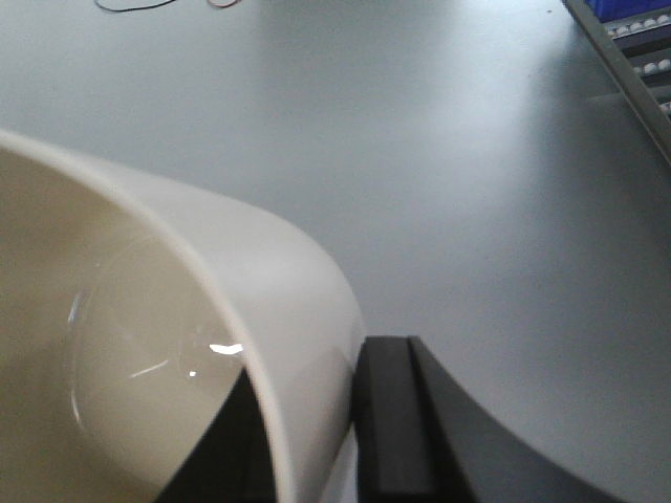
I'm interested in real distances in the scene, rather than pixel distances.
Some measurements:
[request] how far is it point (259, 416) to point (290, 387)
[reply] 0.8 cm
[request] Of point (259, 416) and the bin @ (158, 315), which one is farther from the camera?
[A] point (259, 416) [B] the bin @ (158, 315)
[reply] B
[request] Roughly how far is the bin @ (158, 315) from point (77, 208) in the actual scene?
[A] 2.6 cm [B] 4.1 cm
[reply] B
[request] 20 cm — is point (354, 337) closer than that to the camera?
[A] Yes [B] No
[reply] A
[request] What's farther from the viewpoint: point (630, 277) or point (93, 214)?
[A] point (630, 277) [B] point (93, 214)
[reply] A
